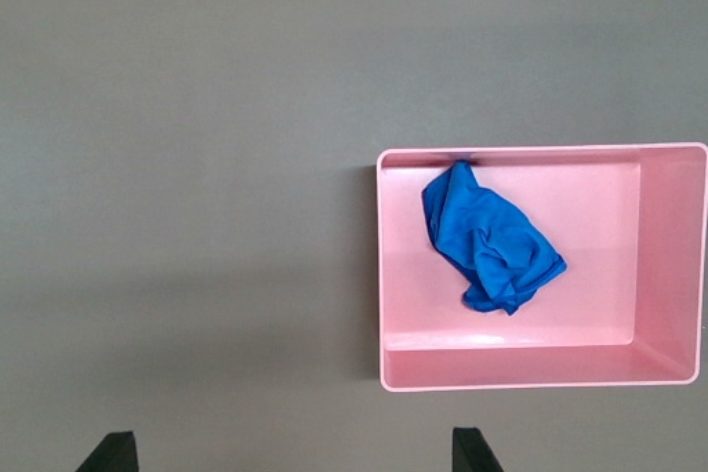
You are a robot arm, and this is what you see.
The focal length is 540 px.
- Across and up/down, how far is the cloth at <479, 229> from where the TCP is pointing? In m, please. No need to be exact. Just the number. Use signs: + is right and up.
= (+0.17, +0.03)
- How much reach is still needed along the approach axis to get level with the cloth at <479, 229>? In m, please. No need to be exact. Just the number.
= 0.41
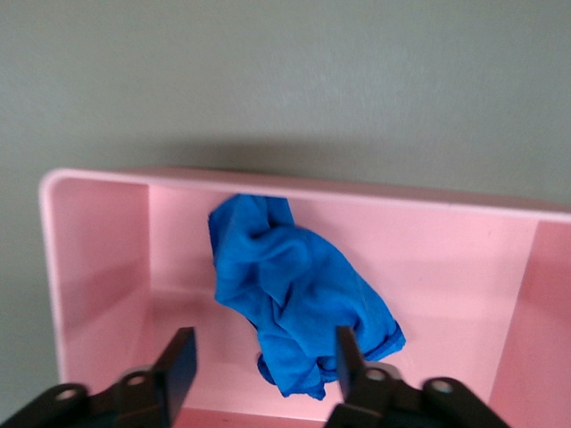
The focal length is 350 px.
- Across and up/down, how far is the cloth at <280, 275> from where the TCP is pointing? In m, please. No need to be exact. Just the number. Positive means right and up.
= (+0.01, +0.01)
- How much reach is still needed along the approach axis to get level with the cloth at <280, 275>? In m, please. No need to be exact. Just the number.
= 0.07
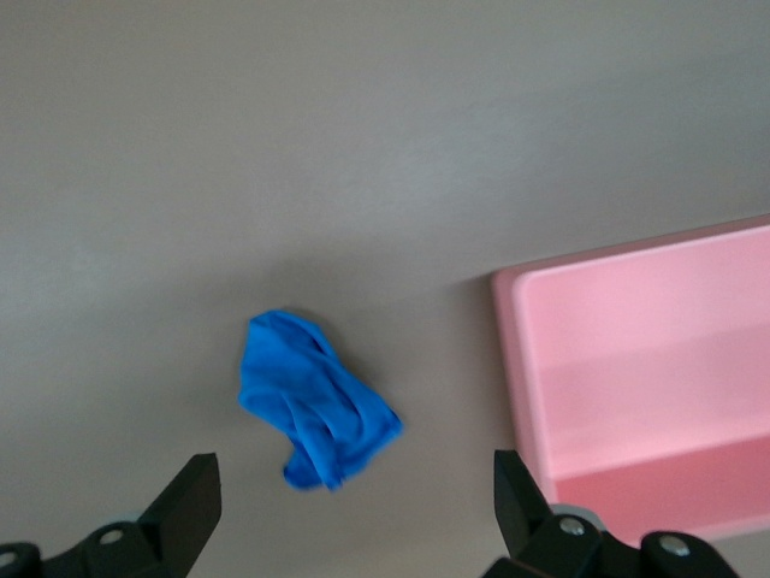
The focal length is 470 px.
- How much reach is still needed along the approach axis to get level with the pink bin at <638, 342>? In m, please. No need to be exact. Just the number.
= 0.27
